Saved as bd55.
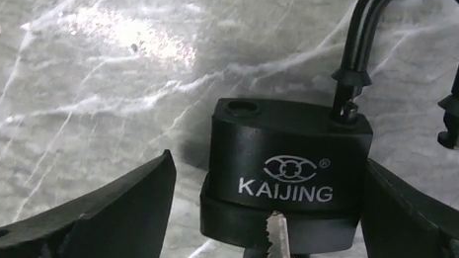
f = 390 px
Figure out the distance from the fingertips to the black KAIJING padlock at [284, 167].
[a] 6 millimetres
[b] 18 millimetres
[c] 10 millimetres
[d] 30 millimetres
[d] 30 millimetres
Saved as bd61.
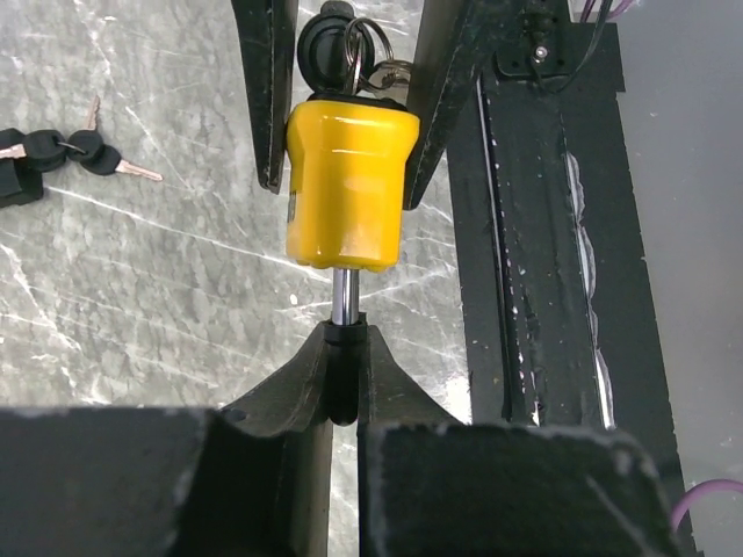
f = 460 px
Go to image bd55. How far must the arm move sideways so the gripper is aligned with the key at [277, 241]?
right: 6 millimetres
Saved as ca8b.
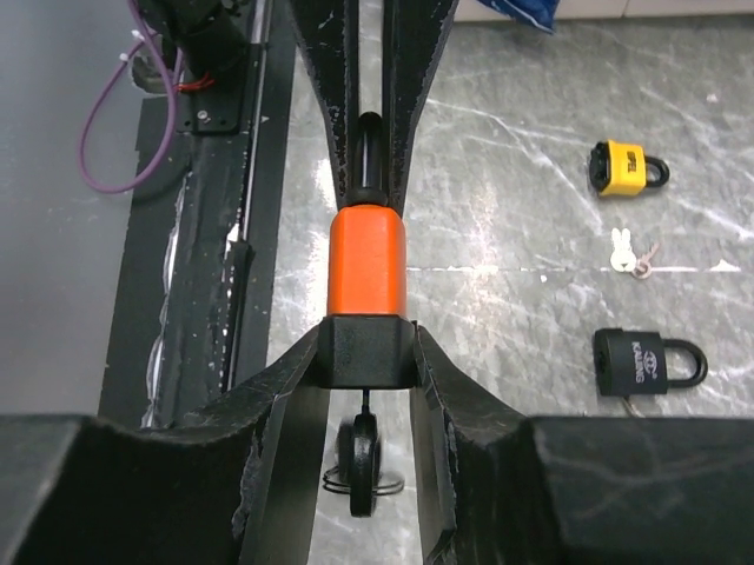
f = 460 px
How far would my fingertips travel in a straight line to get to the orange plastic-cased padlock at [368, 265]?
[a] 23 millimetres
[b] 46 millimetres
[b] 46 millimetres
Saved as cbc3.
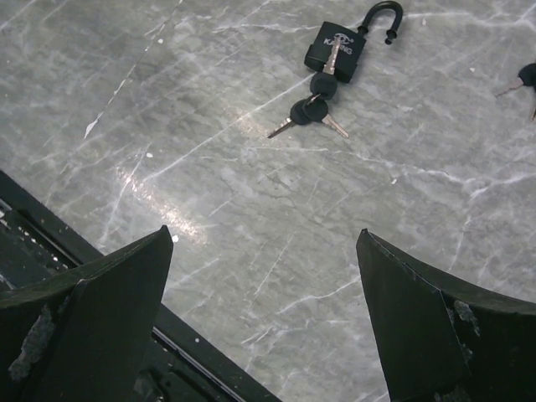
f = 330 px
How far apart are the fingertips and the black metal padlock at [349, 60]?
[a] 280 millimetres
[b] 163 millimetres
[a] 280 millimetres
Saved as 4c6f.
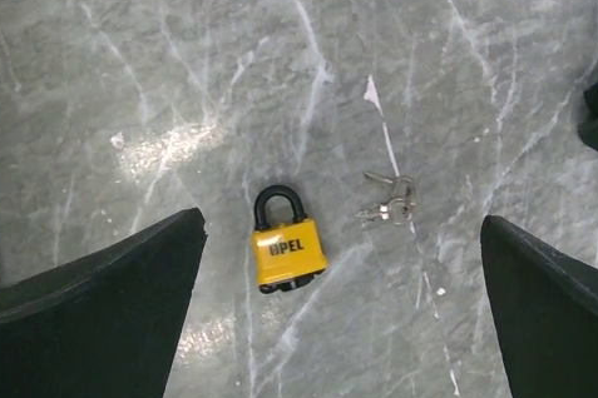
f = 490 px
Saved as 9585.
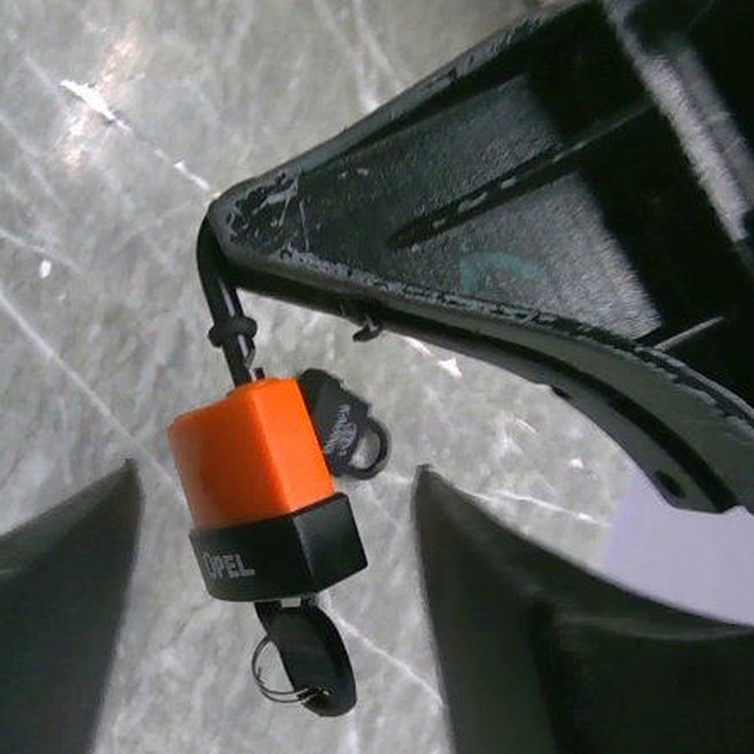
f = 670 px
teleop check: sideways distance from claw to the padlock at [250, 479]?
left: 4 millimetres
